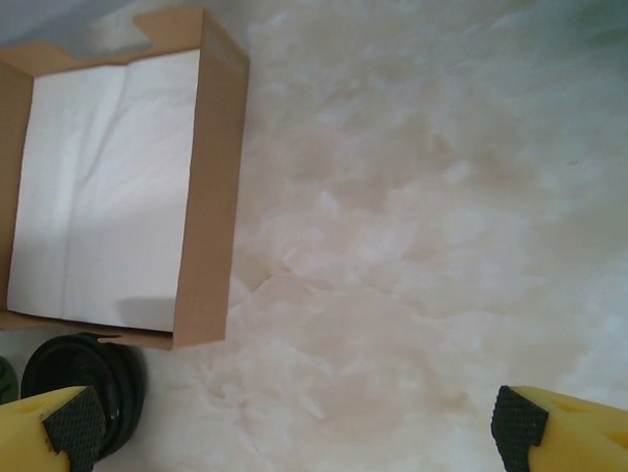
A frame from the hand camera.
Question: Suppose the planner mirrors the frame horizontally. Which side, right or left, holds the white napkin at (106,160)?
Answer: right

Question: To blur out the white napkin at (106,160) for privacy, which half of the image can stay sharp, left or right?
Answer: right

